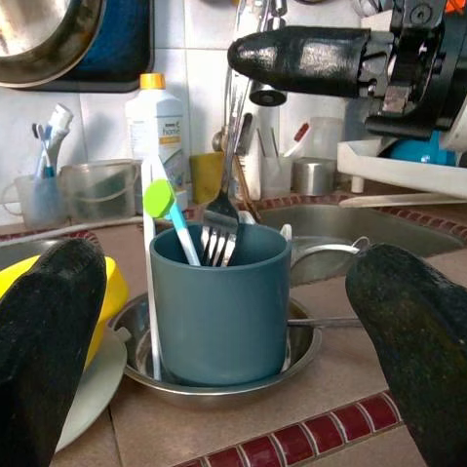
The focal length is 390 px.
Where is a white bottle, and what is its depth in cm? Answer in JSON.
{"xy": [154, 114], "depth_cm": 59.9}
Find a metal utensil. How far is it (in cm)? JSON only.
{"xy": [7, 43], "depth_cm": 53.0}
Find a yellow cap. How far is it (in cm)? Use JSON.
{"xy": [150, 80], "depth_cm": 61.3}
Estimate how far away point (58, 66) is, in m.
0.574
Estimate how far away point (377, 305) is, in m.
0.089
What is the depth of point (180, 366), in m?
0.226
